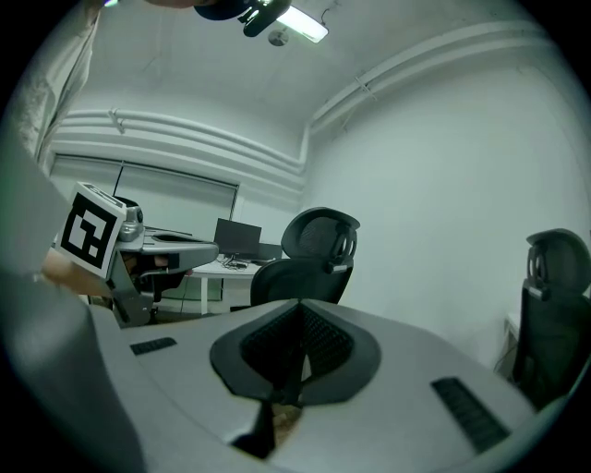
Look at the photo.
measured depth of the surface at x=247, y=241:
1.63 m.
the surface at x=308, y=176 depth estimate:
2.22 m.
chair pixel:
x=305, y=259
